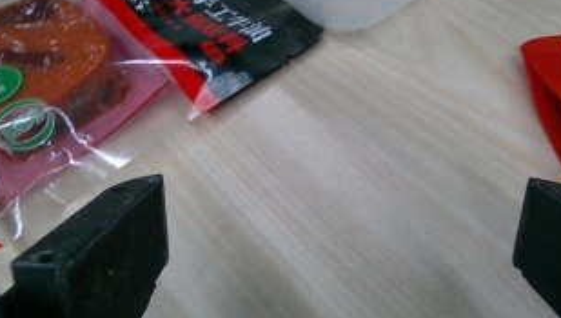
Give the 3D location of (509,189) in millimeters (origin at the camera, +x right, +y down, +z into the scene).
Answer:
(76, 10, 126)

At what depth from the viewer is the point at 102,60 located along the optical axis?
5.62 inches

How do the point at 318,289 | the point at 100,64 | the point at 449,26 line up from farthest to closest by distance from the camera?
the point at 449,26
the point at 100,64
the point at 318,289

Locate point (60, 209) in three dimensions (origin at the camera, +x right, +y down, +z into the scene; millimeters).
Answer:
(-74, 17, 137)

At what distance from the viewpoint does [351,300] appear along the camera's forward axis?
0.114 meters

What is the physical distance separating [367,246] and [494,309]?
0.040 m

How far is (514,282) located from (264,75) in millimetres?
110

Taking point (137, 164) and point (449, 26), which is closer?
point (137, 164)

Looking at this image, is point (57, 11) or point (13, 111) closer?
point (13, 111)

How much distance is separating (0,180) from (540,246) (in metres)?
0.154

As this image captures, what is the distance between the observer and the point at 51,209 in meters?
0.138

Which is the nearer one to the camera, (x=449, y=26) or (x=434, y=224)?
(x=434, y=224)

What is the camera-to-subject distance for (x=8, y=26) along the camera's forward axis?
0.494 ft

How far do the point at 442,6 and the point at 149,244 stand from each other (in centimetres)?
15.7

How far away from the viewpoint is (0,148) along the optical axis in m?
0.131

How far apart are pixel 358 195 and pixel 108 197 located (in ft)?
0.259

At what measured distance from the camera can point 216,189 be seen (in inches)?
5.35

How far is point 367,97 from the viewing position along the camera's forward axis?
15.0 cm

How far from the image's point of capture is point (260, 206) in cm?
13.1

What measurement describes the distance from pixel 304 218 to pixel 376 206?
2.4 cm

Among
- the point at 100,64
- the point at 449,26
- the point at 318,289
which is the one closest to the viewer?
the point at 318,289

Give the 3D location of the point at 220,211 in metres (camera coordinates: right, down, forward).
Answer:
(-0.020, 0.017, 0.132)

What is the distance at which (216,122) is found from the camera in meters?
0.150
